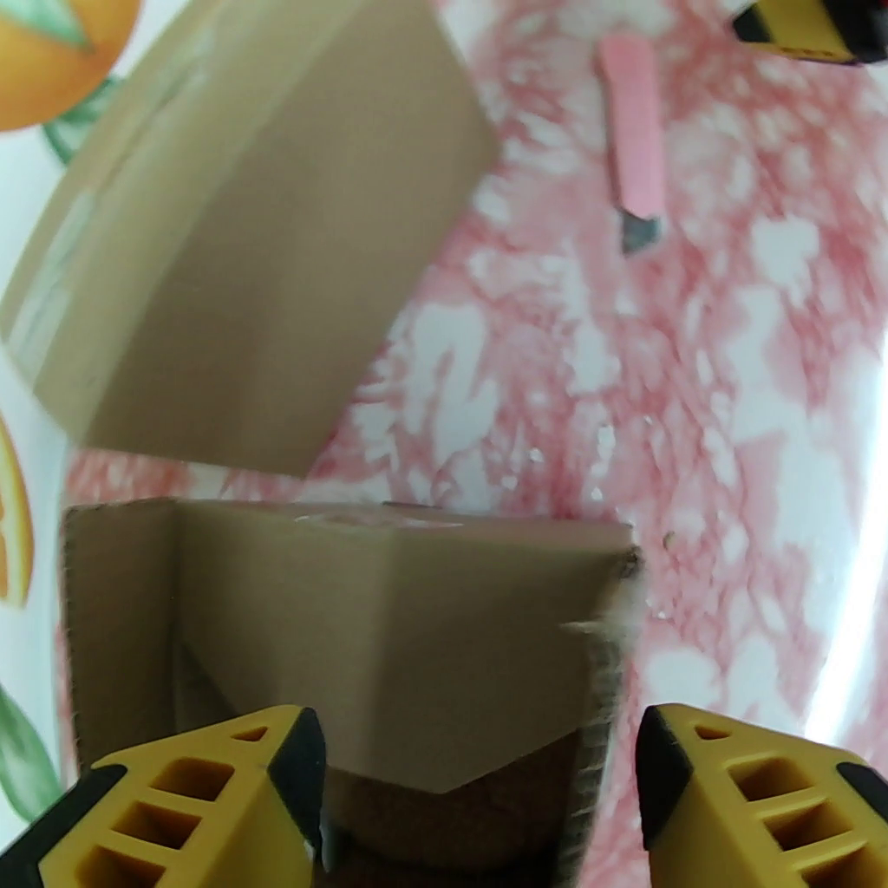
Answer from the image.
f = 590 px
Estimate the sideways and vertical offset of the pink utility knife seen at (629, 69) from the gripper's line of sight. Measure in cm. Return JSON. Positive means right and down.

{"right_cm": 11.7, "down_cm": -16.0}

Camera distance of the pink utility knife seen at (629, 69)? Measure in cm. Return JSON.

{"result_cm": 30.7}

